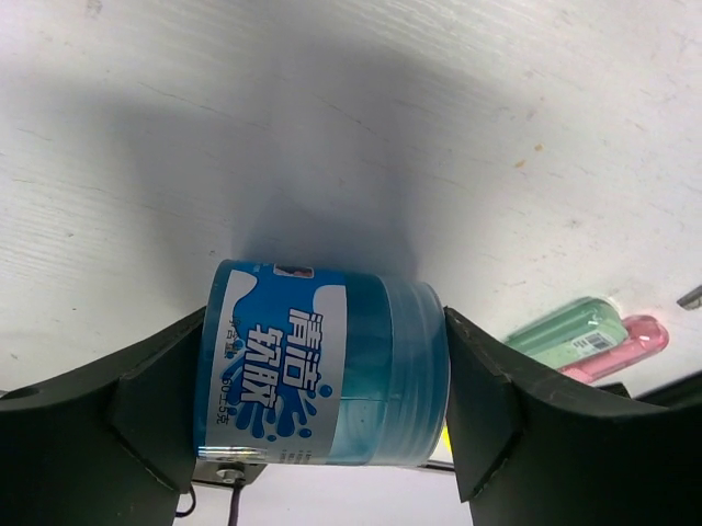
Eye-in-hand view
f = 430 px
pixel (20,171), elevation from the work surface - 0.0 cm
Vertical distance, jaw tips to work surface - 2.2 cm
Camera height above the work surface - 11.1 cm
